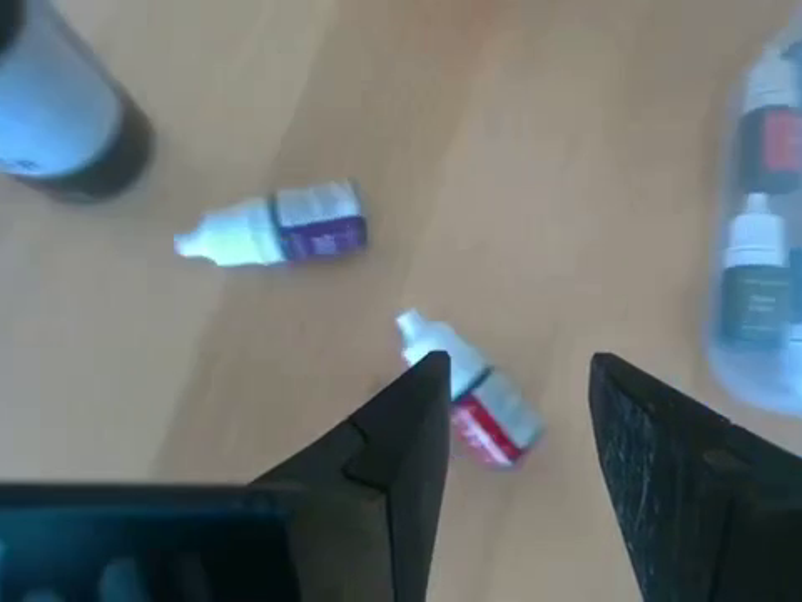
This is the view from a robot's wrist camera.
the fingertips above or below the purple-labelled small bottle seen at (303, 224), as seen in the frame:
Below.
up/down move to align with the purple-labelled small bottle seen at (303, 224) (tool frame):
2.6 centimetres up.
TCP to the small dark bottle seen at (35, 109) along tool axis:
1.4 centimetres.
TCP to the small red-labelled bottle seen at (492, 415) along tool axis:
2.4 centimetres.
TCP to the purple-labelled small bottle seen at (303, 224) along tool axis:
4.0 centimetres.
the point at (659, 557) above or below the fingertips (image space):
Below.
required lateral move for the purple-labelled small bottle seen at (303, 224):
Left.
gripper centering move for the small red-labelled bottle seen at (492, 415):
0.4 centimetres to the left / 2.0 centimetres down.
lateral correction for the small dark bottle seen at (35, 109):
Left.
